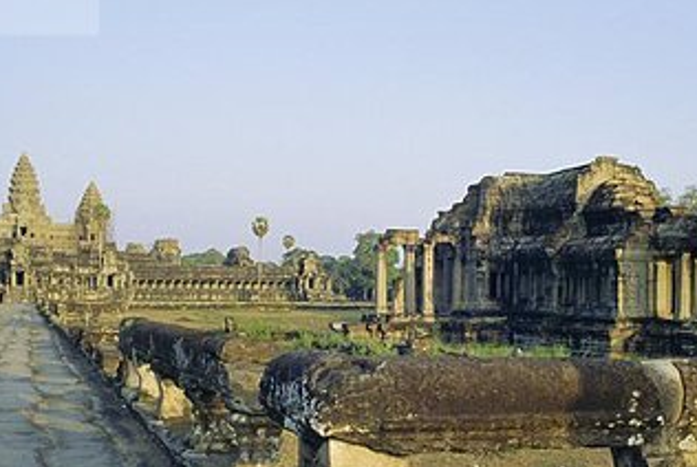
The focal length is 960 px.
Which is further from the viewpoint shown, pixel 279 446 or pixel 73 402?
pixel 73 402

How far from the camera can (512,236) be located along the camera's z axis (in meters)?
36.6

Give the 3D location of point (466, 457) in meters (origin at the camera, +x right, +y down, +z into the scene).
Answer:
(1.34, 2.55, 10.69)

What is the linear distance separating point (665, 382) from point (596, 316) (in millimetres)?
27409

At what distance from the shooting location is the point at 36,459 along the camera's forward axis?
23.7ft

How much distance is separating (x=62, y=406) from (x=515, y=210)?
92.2 ft

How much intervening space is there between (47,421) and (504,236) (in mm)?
28882

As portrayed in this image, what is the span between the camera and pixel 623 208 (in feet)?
100

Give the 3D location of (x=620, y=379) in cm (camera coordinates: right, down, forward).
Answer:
(107, 57, 365)

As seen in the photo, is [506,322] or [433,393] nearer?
[433,393]

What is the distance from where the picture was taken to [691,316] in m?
28.7

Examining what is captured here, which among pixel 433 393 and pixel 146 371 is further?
pixel 146 371

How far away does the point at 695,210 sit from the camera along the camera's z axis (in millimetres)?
29158

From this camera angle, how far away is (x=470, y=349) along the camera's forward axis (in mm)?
29536

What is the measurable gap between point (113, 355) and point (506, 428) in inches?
485

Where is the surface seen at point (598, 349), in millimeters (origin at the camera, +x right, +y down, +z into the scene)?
(7618, 3511, 28472)

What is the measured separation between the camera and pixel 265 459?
5.43m

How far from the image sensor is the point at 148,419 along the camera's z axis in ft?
28.3

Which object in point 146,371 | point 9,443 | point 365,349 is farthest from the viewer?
point 365,349

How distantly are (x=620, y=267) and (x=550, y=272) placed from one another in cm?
503

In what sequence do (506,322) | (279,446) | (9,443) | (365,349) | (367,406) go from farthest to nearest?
(506,322) → (365,349) → (9,443) → (279,446) → (367,406)

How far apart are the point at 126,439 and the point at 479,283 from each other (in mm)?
29829

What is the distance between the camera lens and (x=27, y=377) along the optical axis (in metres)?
14.1
